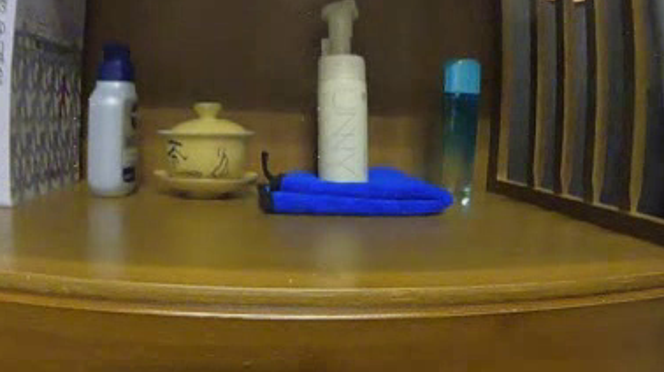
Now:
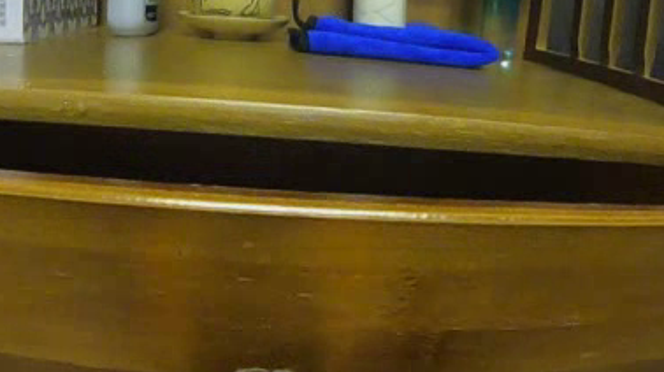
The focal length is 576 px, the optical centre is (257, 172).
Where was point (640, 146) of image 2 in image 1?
[576, 292]
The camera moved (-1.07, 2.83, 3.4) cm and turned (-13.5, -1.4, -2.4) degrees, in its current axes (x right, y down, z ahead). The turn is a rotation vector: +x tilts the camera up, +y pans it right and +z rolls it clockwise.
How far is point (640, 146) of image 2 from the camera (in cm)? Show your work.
Same point in image 1: (576, 292)
Lens distortion: too large to triangulate
Estimated depth: about 21.3 cm
